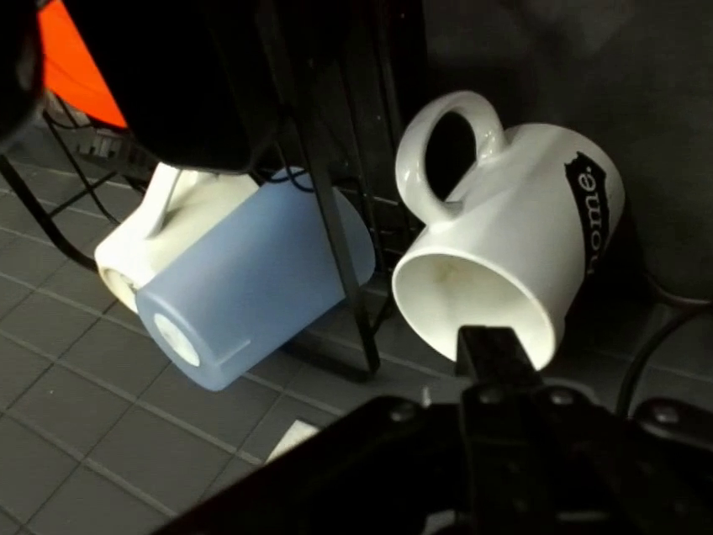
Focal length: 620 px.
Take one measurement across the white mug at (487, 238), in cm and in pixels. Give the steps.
Real size ≈ 12.9 cm
Endpoints: (443, 355), (532, 124)
Size in the image = √((532 - 443)² + (355 - 124)²) = 248 px
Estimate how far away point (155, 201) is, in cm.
37.2
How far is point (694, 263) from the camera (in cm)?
33.6
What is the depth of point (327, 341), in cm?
41.1
